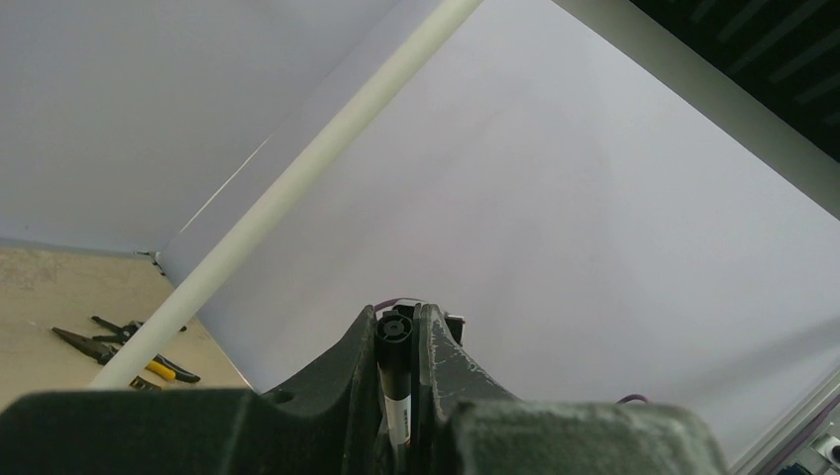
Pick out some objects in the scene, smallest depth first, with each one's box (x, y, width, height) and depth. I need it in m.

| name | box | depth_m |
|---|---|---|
| white pole | [89, 0, 392, 389] | 0.350 |
| black pliers | [52, 328, 119, 63] | 0.561 |
| black pliers | [91, 316, 109, 67] | 0.621 |

